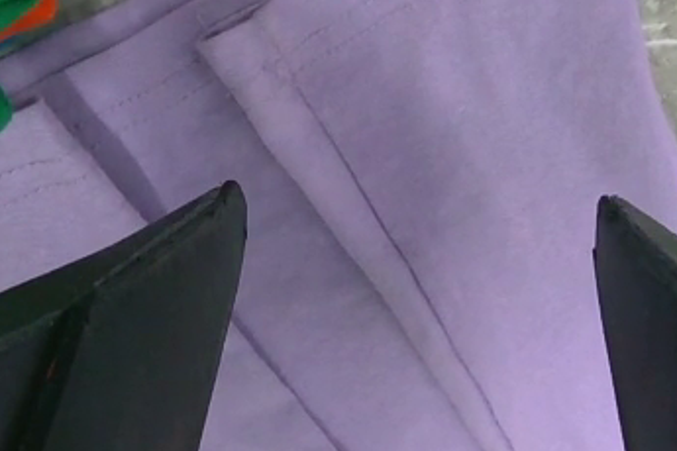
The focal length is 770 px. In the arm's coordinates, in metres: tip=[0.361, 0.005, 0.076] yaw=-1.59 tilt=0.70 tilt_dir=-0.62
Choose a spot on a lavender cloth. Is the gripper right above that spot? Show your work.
Lavender cloth: pixel (409, 65)
Spot straight below the gripper: (328, 118)
Gap right in the picture: about 0.022 m
Gap up in the picture: about 0.013 m
Picture right, in the arm's axes = (cos(yaw), sin(yaw)) = (cos(-1.59), sin(-1.59)) = (-0.019, -1.000)
Picture up, in the arm's axes = (-sin(yaw), cos(yaw)) = (1.000, -0.019)
Move = gap right * picture right + gap up * picture up = 0.022 * (-0.019, -1.000) + 0.013 * (1.000, -0.019) = (0.013, -0.022) m
Target = tip + move = (0.361, 0.005) + (0.013, -0.022) = (0.374, -0.017) m
Distance to move = sqrt(0.013^2 + (-0.022)^2) = 0.026 m
Lined up (within 0.02 m)? 0.026 >= 0.02, so no
